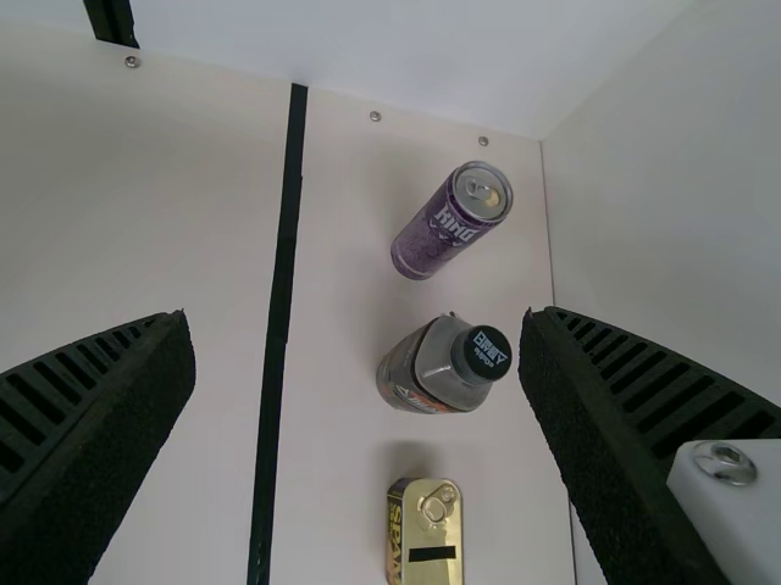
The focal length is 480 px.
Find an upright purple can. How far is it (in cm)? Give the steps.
Position in the image: (439, 232)
Edges: (431, 196), (468, 245)
Size in the image = √((468 - 431)² + (245 - 196)²) = 61 px
Actual size ≈ 5.2 cm
Distance from the camera = focal length · actual size / size in the image = 480 · 5.2 / 61 = 40.9 cm
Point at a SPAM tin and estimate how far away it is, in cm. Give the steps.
Position in the image: (427, 536)
Edges: (386, 531), (461, 531)
Size in the image = 461 - 386 = 75 px
Actual size ≈ 6.6 cm
Distance from the camera = focal length · actual size / size in the image = 480 · 6.6 / 75 = 42.2 cm
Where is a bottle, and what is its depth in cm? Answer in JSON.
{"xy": [427, 367], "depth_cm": 35.6}
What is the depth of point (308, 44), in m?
0.483
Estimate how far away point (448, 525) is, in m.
0.404
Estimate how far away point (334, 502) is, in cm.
42.4
